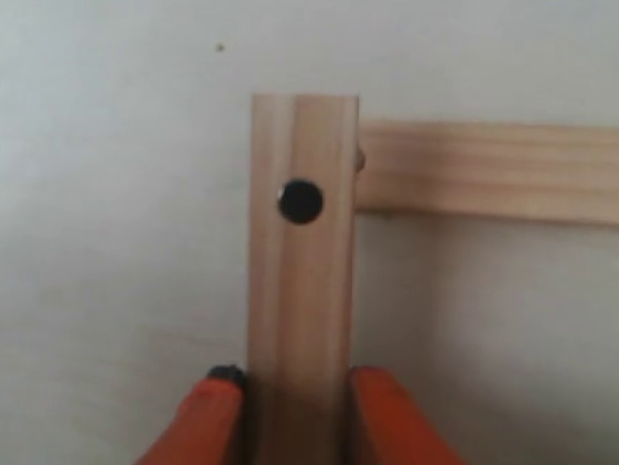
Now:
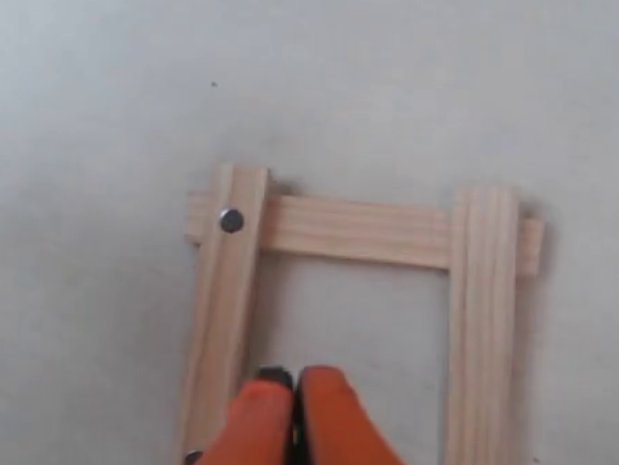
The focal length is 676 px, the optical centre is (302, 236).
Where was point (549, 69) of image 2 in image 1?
out of view
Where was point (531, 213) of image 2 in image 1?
out of view
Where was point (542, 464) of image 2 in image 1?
out of view
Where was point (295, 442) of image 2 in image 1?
on the gripper
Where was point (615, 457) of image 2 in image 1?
out of view
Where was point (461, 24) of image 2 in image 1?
out of view
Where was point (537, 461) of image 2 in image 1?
out of view
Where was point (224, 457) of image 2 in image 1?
on the gripper
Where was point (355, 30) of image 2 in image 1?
out of view
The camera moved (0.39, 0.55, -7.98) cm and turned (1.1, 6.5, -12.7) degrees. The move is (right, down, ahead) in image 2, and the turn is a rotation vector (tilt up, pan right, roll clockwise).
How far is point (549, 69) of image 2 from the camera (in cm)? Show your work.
Same point in image 1: out of view, so can't triangulate
Depth by eye: about 21.1 cm
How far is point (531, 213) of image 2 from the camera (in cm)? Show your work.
Same point in image 1: out of view, so can't triangulate
Depth by eye: about 20.9 cm
